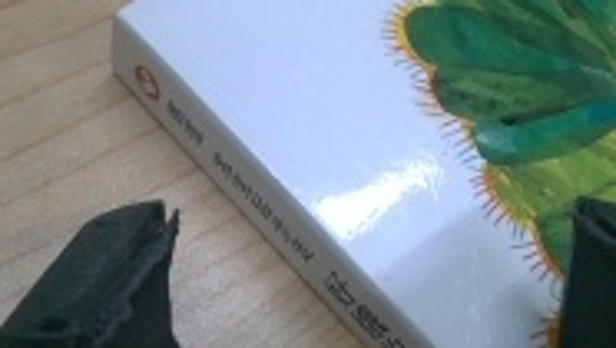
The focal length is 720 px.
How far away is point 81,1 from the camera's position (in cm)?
13.6

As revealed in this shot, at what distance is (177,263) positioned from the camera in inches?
4.57

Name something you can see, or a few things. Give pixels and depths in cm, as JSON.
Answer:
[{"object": "white caterpillar-cover book", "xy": [581, 64], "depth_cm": 14.3}]

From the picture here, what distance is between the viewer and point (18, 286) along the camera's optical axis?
10.7 centimetres

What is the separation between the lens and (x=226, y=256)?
119mm

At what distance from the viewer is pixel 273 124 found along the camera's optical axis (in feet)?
0.381

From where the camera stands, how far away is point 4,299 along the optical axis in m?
0.106

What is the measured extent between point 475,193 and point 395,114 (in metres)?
0.019

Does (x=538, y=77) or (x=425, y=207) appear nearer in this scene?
(x=425, y=207)

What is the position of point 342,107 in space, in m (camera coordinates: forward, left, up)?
(0.121, -0.006, 0.011)

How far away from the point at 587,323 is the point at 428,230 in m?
0.031

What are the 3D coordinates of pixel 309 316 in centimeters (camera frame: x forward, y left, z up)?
(11.8, 0.0, -2.4)

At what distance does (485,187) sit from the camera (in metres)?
0.122

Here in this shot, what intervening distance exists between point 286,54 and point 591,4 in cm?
7.1

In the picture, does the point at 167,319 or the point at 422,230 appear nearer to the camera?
the point at 167,319

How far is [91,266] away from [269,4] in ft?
0.222

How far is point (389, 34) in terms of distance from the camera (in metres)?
0.133

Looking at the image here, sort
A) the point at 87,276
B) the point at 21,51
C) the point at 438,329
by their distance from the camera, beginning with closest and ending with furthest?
the point at 87,276 → the point at 438,329 → the point at 21,51
